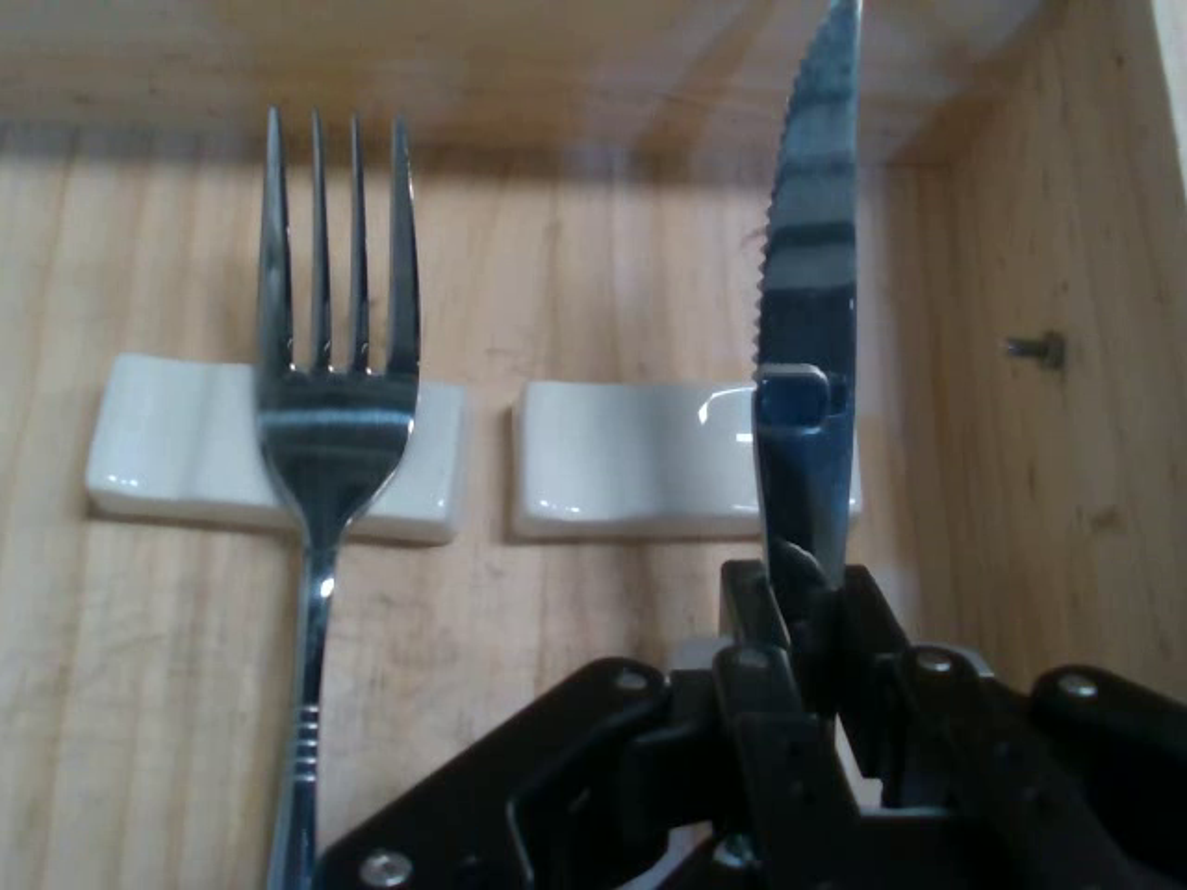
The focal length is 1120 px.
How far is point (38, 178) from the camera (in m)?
0.264
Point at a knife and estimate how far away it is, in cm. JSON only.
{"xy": [811, 355], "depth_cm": 17.5}
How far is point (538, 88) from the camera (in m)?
0.255
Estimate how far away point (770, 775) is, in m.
0.109
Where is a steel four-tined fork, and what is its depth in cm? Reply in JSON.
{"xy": [331, 429], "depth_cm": 22.9}
